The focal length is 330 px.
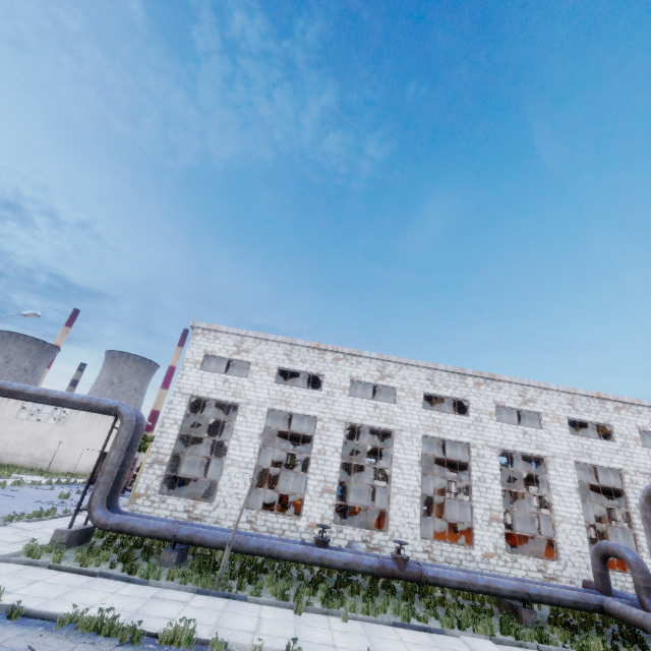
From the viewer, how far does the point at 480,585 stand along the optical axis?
40.2 ft

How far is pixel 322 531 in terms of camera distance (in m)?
13.6

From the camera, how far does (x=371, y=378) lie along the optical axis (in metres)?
20.0

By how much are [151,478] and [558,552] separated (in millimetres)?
21471

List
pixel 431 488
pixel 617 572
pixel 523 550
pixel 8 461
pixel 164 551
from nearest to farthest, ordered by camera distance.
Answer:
pixel 164 551, pixel 617 572, pixel 523 550, pixel 431 488, pixel 8 461

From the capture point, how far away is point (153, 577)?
1005 cm

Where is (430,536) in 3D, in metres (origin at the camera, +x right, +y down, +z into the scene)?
(6.20, 12.43, 19.17)

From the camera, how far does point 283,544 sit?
1236 centimetres

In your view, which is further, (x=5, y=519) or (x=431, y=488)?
(x=431, y=488)

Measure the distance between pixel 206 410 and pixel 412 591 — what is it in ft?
58.8

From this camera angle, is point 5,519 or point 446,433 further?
point 446,433

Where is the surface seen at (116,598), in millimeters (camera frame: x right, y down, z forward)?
(-5504, 7191, 8570)

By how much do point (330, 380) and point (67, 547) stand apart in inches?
524

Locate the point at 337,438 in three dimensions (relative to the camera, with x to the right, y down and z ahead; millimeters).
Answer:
(658, 6381, 18312)

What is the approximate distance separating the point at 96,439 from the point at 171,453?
3158 cm

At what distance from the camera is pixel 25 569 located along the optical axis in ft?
31.0

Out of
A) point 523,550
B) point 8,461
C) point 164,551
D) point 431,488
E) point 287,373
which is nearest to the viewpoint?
point 164,551

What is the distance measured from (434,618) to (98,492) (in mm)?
13019

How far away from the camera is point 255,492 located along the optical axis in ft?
95.4

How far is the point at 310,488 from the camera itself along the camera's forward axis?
56.2 feet

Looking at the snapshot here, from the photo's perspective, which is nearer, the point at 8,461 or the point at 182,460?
the point at 182,460

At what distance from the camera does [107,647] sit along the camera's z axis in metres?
6.38

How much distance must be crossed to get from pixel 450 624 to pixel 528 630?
3.67 metres
